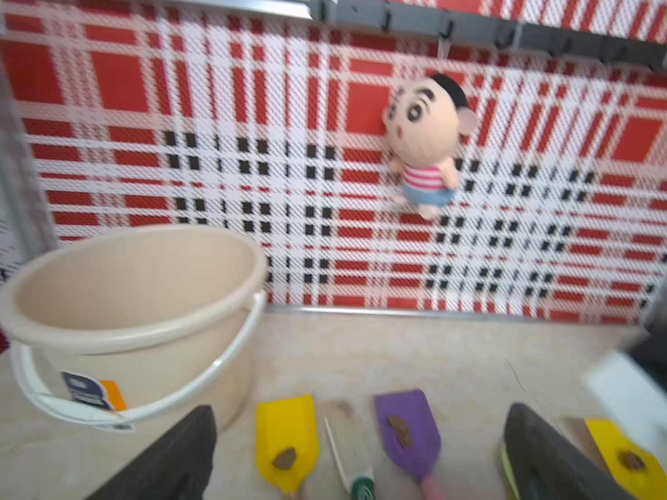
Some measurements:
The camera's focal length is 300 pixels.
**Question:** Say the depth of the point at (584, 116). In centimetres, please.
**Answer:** 47.2cm

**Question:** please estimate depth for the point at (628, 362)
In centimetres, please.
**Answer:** 11.3cm

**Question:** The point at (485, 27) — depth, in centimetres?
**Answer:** 39.2cm

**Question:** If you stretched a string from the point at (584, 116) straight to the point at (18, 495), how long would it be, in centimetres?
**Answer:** 84.6cm

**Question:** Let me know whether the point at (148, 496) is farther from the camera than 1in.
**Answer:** yes

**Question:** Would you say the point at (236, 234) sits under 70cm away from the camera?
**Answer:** yes

